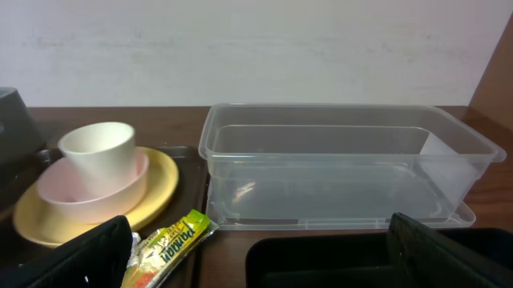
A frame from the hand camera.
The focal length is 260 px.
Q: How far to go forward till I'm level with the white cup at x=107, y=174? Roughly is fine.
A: ~180 millimeters
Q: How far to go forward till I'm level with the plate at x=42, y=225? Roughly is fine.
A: ~151 millimeters
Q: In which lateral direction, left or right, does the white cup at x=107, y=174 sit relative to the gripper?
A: left
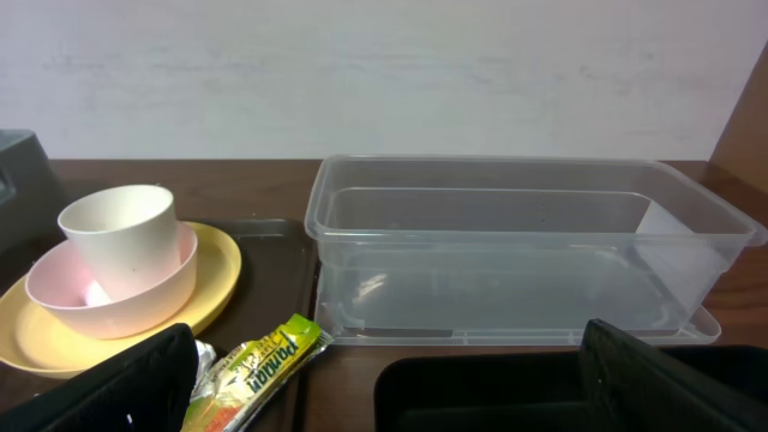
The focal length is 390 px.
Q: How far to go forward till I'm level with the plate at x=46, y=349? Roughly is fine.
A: ~143 millimeters
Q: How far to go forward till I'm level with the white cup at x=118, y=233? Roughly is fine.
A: ~167 millimeters
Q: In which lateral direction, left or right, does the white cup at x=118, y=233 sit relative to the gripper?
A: left
